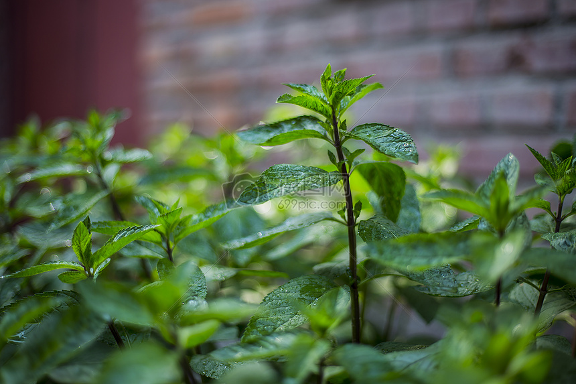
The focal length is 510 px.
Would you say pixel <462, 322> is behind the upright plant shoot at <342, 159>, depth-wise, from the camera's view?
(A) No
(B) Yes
(A) No

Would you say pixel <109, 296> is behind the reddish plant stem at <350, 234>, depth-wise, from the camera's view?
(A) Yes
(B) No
(B) No

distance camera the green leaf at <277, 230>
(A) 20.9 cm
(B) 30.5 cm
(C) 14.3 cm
(B) 30.5 cm

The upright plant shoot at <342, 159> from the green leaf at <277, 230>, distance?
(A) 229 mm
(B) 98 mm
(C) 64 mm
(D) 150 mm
(C) 64 mm

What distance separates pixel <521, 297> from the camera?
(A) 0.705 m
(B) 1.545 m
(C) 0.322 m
(C) 0.322 m

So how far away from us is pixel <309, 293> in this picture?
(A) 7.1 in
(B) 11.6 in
(B) 11.6 in

